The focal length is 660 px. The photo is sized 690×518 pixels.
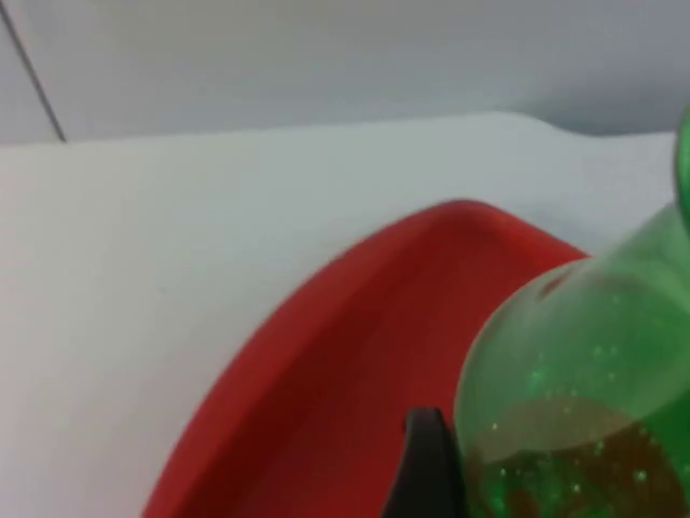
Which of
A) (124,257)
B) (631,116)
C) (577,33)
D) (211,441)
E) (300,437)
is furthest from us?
(631,116)

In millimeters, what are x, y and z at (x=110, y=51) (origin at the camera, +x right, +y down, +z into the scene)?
(-118, -108, 330)

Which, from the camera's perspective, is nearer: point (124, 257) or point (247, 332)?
point (247, 332)

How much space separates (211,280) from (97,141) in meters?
0.118

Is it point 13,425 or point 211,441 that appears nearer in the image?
point 211,441

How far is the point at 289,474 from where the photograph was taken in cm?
27.6

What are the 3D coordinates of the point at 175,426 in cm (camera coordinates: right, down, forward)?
(-7.6, 6.8, 28.9)

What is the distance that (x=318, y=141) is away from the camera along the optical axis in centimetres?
38.6

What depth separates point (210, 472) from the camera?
258 millimetres

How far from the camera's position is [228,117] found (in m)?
0.378

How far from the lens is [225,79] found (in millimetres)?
355

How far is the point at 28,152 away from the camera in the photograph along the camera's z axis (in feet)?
1.226

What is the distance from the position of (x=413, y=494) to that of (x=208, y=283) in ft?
0.847

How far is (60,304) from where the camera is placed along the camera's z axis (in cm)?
32.1

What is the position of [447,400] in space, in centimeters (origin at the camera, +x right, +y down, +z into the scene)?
(4.4, 5.8, 29.7)

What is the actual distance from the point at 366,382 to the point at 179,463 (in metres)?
0.088

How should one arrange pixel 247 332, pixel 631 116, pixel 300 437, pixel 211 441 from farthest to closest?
pixel 631 116
pixel 247 332
pixel 300 437
pixel 211 441

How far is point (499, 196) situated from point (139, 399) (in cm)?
21.3

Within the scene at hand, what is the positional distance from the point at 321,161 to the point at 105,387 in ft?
0.551

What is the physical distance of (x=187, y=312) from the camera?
321mm

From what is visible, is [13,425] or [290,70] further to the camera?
[290,70]

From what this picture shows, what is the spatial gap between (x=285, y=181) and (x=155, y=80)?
0.085 m

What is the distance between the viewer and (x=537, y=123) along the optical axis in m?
0.398
